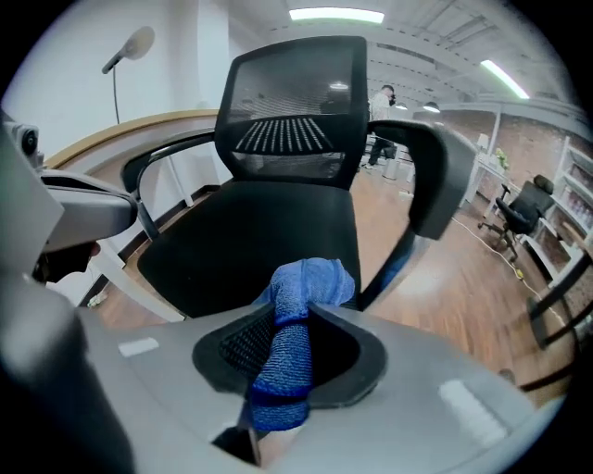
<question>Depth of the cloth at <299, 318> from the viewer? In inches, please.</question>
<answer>3.5 inches.</answer>
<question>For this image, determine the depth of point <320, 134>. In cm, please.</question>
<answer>33.4 centimetres.</answer>
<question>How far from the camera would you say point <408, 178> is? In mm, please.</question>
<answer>1884 millimetres.</answer>
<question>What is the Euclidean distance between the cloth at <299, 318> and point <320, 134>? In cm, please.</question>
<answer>41.8 centimetres.</answer>
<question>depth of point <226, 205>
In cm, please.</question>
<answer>38.9 centimetres.</answer>
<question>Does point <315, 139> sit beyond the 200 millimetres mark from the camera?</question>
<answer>Yes.</answer>
